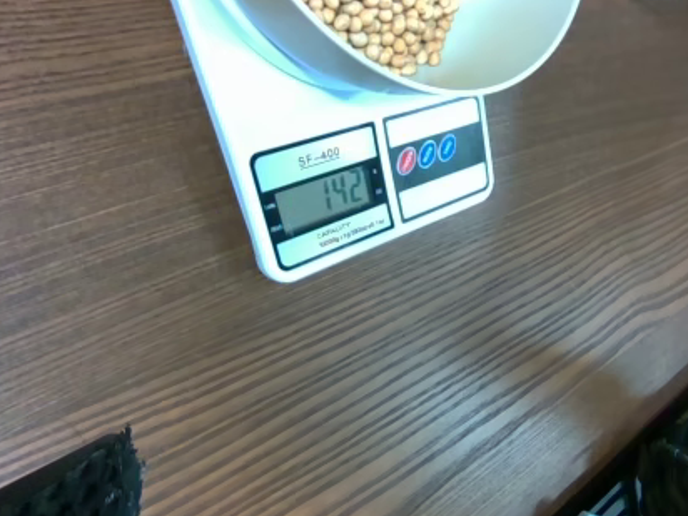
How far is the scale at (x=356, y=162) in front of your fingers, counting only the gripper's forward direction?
19.1 cm
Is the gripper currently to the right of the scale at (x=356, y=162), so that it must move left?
yes
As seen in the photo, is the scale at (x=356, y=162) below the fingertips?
no
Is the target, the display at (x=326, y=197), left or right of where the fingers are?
left
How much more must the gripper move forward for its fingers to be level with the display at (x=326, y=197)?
17.8 cm
